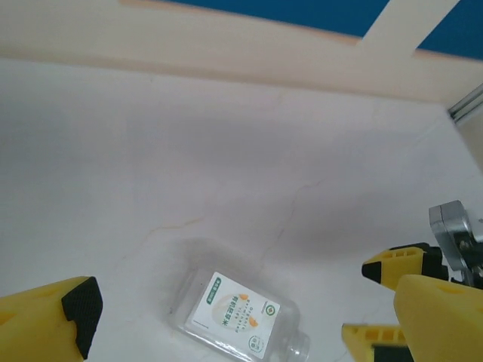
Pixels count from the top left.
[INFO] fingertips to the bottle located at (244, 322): 26.1 centimetres
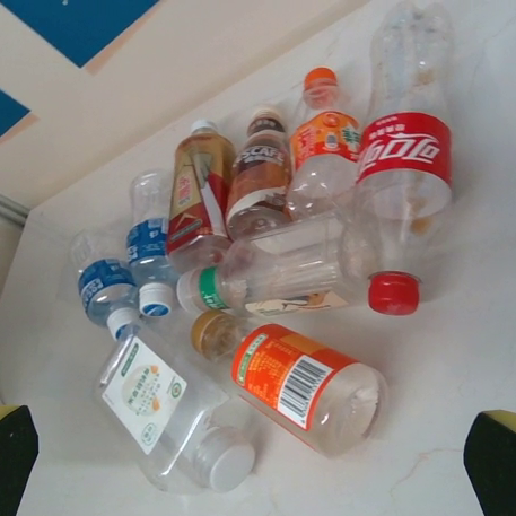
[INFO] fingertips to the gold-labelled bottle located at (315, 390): 16.0 centimetres
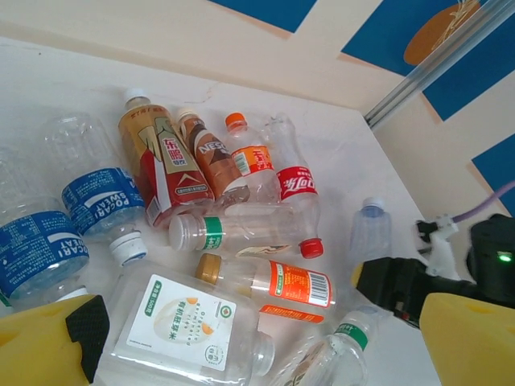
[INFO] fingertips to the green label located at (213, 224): 25.7 centimetres
